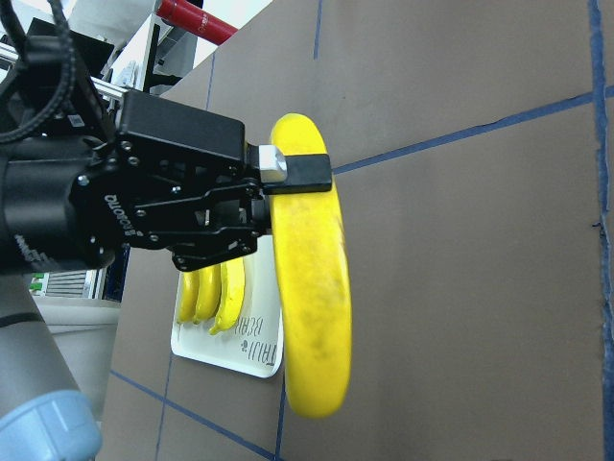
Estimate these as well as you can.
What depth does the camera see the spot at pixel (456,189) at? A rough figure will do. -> about 46 centimetres
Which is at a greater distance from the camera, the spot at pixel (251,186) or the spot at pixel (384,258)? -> the spot at pixel (384,258)
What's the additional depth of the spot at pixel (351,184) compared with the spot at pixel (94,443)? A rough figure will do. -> about 29 centimetres
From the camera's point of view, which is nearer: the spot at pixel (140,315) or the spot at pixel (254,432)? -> the spot at pixel (254,432)
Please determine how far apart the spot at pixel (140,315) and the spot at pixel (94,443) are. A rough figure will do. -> about 85 centimetres
